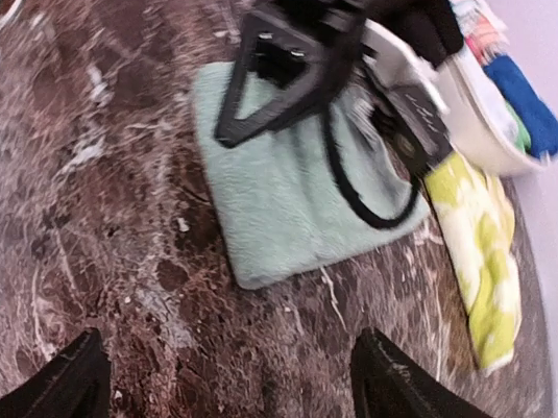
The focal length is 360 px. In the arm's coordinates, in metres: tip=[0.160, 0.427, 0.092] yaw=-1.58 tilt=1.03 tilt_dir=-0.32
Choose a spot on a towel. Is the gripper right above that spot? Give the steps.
Towel: pixel (471, 204)
Going straight down, the gripper lands at: (155, 347)
Offset right in the picture ~ 0.307 m
Offset up in the picture ~ 0.118 m
Picture right, in the arm's axes = (cos(yaw), sin(yaw)) = (cos(-1.58), sin(-1.58)) = (-0.009, -1.000)
Picture up, in the arm's axes = (-sin(yaw), cos(yaw)) = (1.000, -0.009)
Move = offset right * picture right + offset up * picture up = 0.307 * (-0.009, -1.000) + 0.118 * (1.000, -0.009) = (0.115, -0.308) m
Goal = tip + move = (0.160, 0.427) + (0.115, -0.308) = (0.275, 0.119) m
Length of the move = sqrt(0.115**2 + (-0.308)**2) = 0.329 m
Lined up (within 0.02 m)? 0.329 >= 0.02, so no
